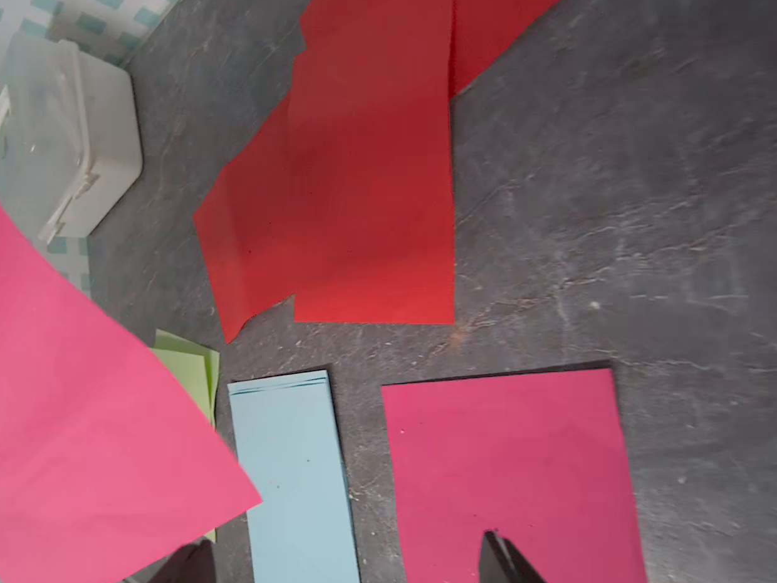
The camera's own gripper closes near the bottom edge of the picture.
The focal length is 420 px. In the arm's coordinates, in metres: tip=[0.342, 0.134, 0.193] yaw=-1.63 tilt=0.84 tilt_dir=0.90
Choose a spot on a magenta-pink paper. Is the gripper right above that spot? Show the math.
Magenta-pink paper: pixel (94, 472)
Where the gripper would land: (564, 433)
Offset right in the image ≈ -0.121 m
Offset up in the image ≈ -0.001 m
Image right, in the arm's axes = (cos(yaw), sin(yaw)) = (cos(-1.63), sin(-1.63)) = (-0.059, -0.998)
Image up, in the arm's axes = (-sin(yaw), cos(yaw)) = (0.998, -0.059)
Move = offset right * image right + offset up * image up = -0.121 * (-0.059, -0.998) + (-0.001) * (0.998, -0.059) = (0.006, 0.121) m
Target = tip + move = (0.342, 0.134) + (0.006, 0.121) = (0.348, 0.255) m
Length of the move = sqrt(0.006^2 + 0.121^2) = 0.121 m
Lined up (within 0.02 m)? 0.121 >= 0.02, so no
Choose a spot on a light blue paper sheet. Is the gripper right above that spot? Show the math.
Light blue paper sheet: pixel (286, 436)
Where the gripper would land: (564, 433)
Offset right in the image ≈ -0.232 m
Offset up in the image ≈ -0.040 m
Image right, in the arm's axes = (cos(yaw), sin(yaw)) = (cos(-1.63), sin(-1.63)) = (-0.059, -0.998)
Image up, in the arm's axes = (-sin(yaw), cos(yaw)) = (0.998, -0.059)
Move = offset right * image right + offset up * image up = -0.232 * (-0.059, -0.998) + (-0.040) * (0.998, -0.059) = (-0.026, 0.234) m
Target = tip + move = (0.342, 0.134) + (-0.026, 0.234) = (0.316, 0.368) m
Length of the move = sqrt((-0.026)^2 + 0.234^2) = 0.235 m
Lined up (within 0.02 m)? 0.235 >= 0.02, so no
